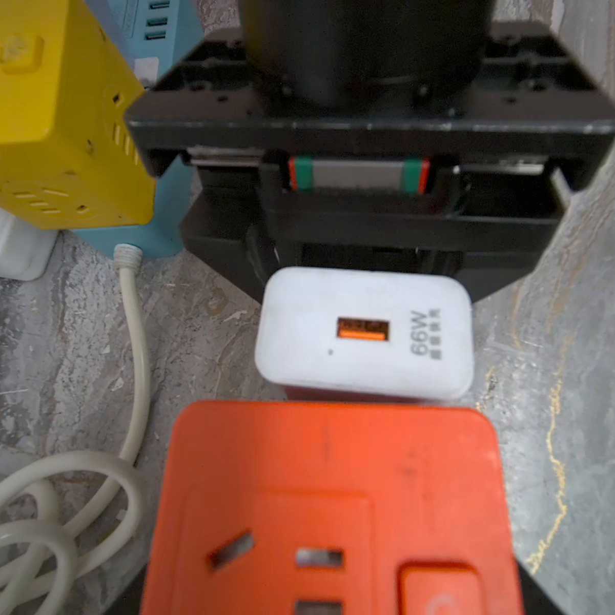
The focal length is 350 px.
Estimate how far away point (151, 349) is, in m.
0.179
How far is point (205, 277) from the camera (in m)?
0.187
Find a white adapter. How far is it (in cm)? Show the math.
Location: (357, 331)
Edges: (259, 326), (472, 340)
Size in pixels = sqrt((472 - 259)^2 + (340 - 326)^2) = 213 px
Actual size ≈ 4.7 cm
Distance from the camera = focal length * actual size / size in pixels = 350 * 4.7 / 213 = 7.7 cm
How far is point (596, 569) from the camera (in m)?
0.141
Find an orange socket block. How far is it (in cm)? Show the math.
Location: (330, 509)
Edges: (159, 508), (506, 508)
Size in pixels = 506 - 159 = 347 px
Actual size ≈ 5.8 cm
Distance from the camera = focal length * actual size / size in pixels = 350 * 5.8 / 347 = 5.9 cm
